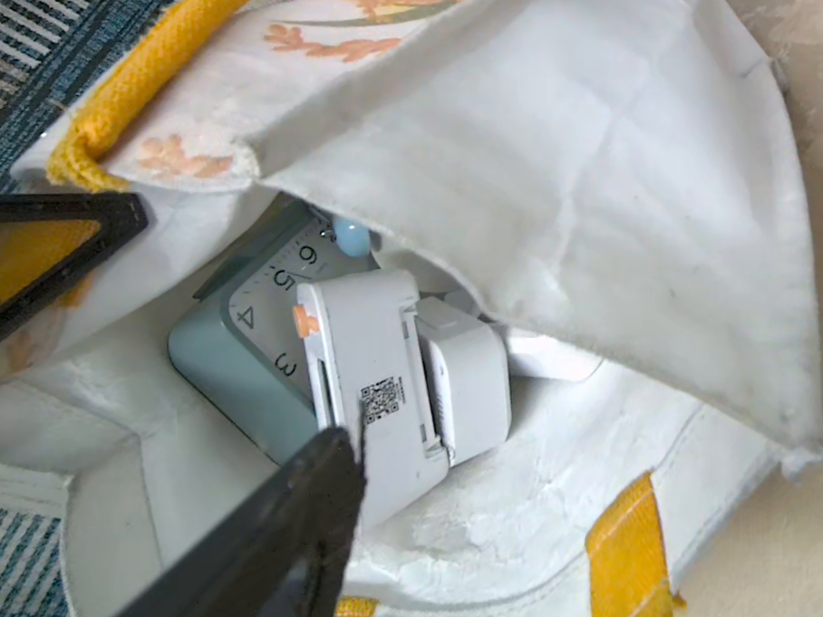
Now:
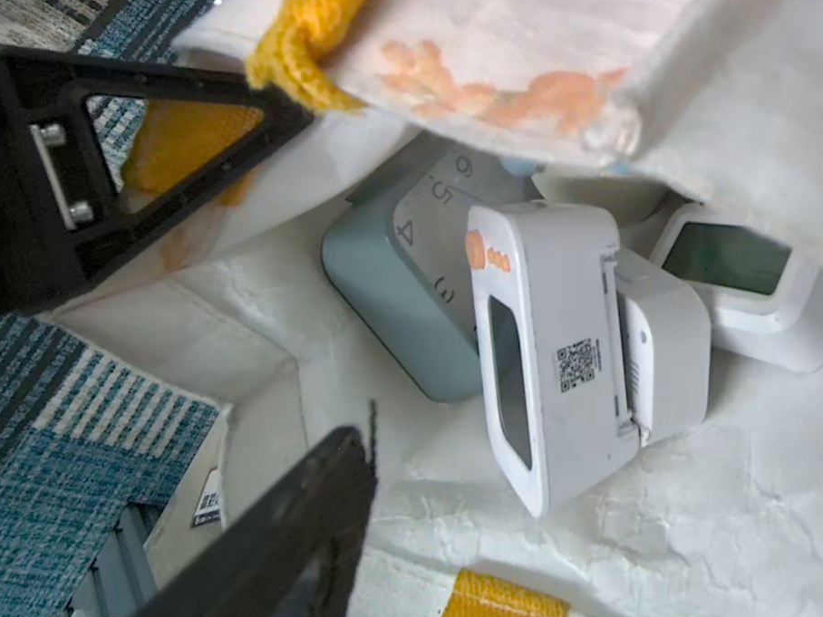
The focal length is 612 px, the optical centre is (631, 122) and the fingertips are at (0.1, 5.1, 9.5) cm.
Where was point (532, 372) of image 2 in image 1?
[339, 410]
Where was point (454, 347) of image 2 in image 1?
[290, 410]
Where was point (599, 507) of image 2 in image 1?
[416, 523]
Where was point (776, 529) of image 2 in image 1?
[545, 506]
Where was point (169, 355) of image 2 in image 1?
[15, 444]
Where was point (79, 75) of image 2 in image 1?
out of view
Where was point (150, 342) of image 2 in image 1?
out of view
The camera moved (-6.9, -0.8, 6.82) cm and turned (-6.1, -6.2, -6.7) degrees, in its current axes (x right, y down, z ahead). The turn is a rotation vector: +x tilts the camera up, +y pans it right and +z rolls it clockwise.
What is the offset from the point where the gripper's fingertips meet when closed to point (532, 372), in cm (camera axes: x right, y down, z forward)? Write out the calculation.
Match in image 1: (339, 410)
Lens distortion: small
With the camera's turn undone = (339, 410) rotated by (6.1, 6.2, 6.7) degrees = (401, 294)
Shift in x = 401 - 532 = -131 px
Pixels from centre = 401 - 631 = -230 px
Depth = (focal length * move right - pixels from centre * move ahead) / shift = (612 * (-6.9) - (-230) * 6.82) / (-131) = (-4222.8 - (-1568.6)) / (-131) = -2654.2 / (-131) = 20.3 cm
Right of the camera: about -3.3 cm
Down from the camera: about 7.7 cm
Offset = (right, down, depth) - fingertips = (-3.3, 7.7, 20.3) - (0.1, 5.1, 9.5) = (-3.4, 2.6, 10.8) cm
Would closing now pinch that exact spot? no
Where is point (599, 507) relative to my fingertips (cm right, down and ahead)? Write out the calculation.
Match in image 1: (416, 523)
Lens distortion: small
With the camera's turn undone = (416, 523) rotated by (6.1, 6.2, 6.7) degrees = (461, 403)
Shift in x = 461 - 599 = -138 px
Pixels from centre = 461 - 631 = -170 px
Depth = (focal length * move right - pixels from centre * move ahead) / shift = (612 * (-6.9) - (-170) * 6.82) / (-138) = (-4222.8 - (-1159.4)) / (-138) = -3063.4 / (-138) = 22.2 cm
Right of the camera: about -1.2 cm
Down from the camera: about 13.1 cm
Offset = (right, down, depth) - fingertips = (-1.2, 13.1, 22.2) - (0.1, 5.1, 9.5) = (-1.3, 8.0, 12.7) cm
Would closing now pinch that exact spot? no
